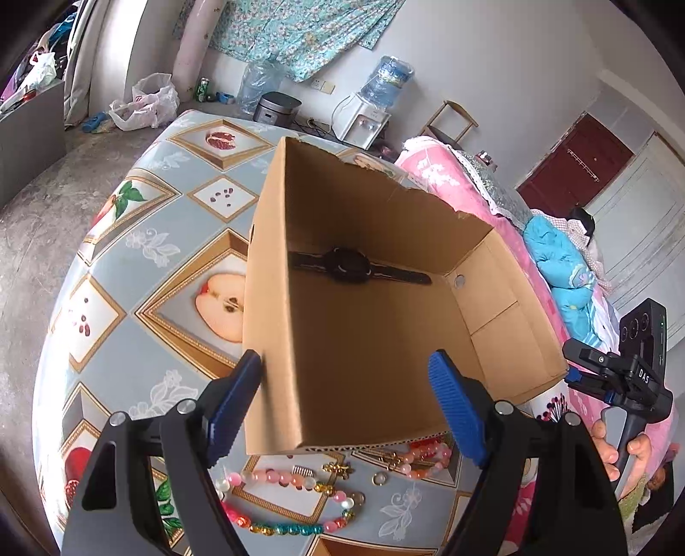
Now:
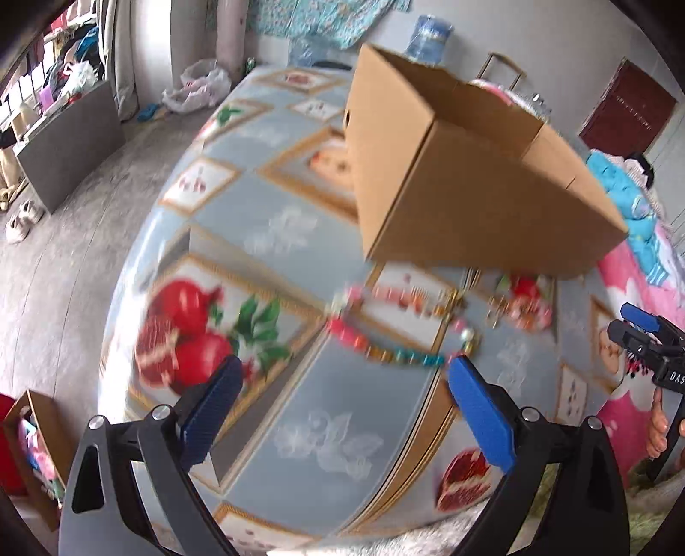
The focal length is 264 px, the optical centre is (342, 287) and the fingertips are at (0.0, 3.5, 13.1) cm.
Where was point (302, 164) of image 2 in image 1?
[188, 302]
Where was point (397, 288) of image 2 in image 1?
[277, 469]
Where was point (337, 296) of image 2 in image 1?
[218, 481]
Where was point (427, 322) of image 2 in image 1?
[307, 497]
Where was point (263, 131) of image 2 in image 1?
[156, 238]
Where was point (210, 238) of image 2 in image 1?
[99, 404]
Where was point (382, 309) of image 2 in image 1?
[263, 488]
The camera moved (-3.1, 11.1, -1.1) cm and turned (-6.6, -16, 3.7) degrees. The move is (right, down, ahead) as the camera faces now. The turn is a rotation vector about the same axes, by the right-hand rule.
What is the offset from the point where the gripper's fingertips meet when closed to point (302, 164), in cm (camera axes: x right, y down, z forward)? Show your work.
In image 1: (188, 302)
Lens distortion: too large to triangulate
Depth ~ 22.7 cm
Right of the camera ~ -3.8 cm
Down from the camera ~ -11.6 cm
From the fingertips = (right, down, depth) - fingertips = (-3.8, -11.6, 22.7) - (0.0, 3.5, 13.1) = (-3.8, -15.1, 9.6) cm
Between the fingers? no
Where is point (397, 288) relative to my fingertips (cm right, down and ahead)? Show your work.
In image 1: (277, 469)
Lens distortion: too large to triangulate
Depth ~ 18.3 cm
Right of the camera = (x - centre x) * depth / focal length = (397 - 342) * 18.3 / 264 = 3.8 cm
Down from the camera = (y - centre y) * depth / focal length = (288 - 287) * 18.3 / 264 = 0.1 cm
From the fingertips = (right, down, depth) - fingertips = (3.8, 0.1, 18.3) - (0.0, 3.5, 13.1) = (3.8, -3.4, 5.2) cm
Between the fingers? no
